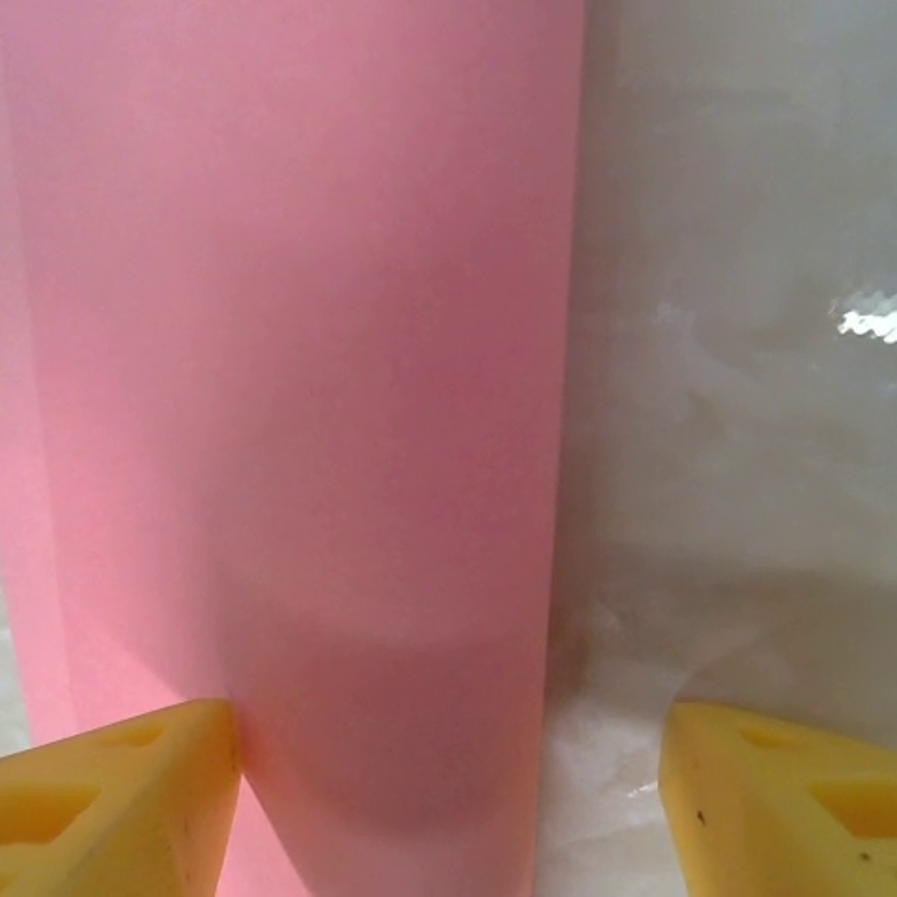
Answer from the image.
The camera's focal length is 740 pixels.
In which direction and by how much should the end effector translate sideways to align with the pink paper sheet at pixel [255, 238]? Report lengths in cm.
left: 2.2

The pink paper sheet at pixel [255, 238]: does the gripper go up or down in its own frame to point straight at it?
up

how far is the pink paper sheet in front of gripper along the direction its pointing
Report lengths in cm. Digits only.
1.5

